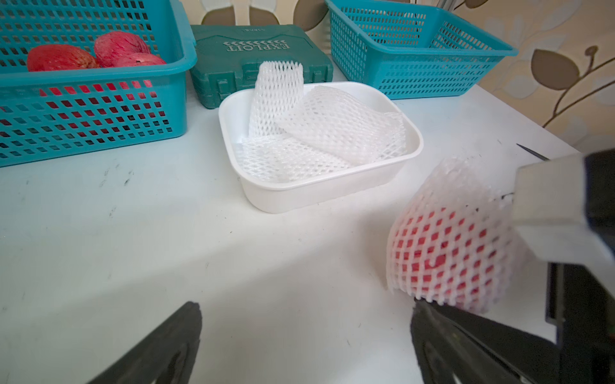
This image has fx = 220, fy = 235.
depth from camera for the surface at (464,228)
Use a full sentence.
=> Looking through the camera, the surface at (464,228) is about 15.2 centimetres away.
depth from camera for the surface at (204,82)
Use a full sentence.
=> Looking through the camera, the surface at (204,82) is about 31.3 centimetres away.
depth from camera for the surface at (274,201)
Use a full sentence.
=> Looking through the camera, the surface at (274,201) is about 23.2 centimetres away.
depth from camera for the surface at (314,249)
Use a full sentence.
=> Looking through the camera, the surface at (314,249) is about 23.6 centimetres away.
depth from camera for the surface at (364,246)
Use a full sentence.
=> Looking through the camera, the surface at (364,246) is about 24.6 centimetres away.
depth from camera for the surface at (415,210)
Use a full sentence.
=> Looking through the camera, the surface at (415,210) is about 18.0 centimetres away.
